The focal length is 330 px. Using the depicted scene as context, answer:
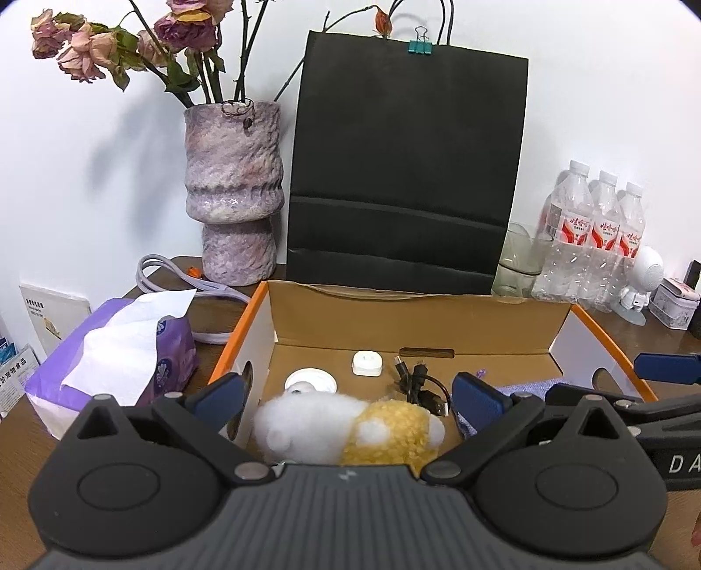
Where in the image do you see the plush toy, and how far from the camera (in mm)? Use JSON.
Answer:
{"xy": [350, 427], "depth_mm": 180}

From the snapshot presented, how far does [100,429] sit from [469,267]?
37.8cm

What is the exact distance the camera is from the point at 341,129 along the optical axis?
0.32 metres

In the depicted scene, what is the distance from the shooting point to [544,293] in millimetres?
448

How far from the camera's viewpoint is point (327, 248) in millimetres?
385

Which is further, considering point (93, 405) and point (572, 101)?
point (572, 101)

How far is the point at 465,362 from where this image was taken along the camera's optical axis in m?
0.32

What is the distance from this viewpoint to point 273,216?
46.0 cm

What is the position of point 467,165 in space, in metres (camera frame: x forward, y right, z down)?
(0.321, 0.130, -0.142)

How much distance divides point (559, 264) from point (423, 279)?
232 millimetres

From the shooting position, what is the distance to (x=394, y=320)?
1.015 ft

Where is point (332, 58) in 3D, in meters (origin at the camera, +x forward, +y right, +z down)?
(0.289, -0.017, -0.257)

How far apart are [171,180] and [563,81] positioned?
651mm

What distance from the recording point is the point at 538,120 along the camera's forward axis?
370 millimetres

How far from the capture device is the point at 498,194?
1.060ft

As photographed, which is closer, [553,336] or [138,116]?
[553,336]

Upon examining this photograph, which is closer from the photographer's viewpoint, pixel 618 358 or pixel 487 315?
pixel 618 358
